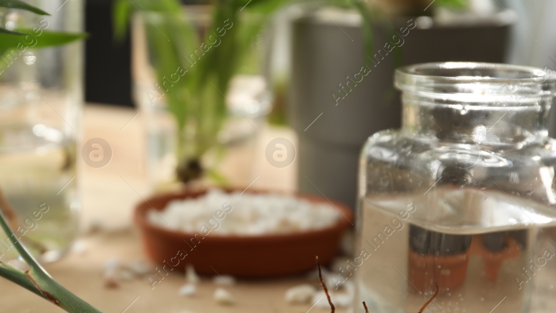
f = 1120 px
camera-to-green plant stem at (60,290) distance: 49.1 cm.
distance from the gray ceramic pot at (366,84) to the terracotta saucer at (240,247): 12.6 cm.
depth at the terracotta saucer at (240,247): 60.6 cm.
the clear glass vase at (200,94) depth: 70.9 cm.
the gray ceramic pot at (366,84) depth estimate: 64.7 cm.
